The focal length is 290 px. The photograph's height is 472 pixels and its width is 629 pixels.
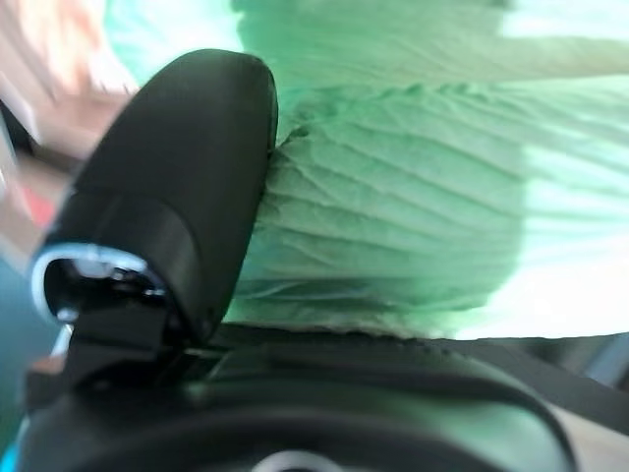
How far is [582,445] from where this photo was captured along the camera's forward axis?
18.5 centimetres

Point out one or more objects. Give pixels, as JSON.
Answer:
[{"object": "ribbed leaf", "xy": [392, 217]}]
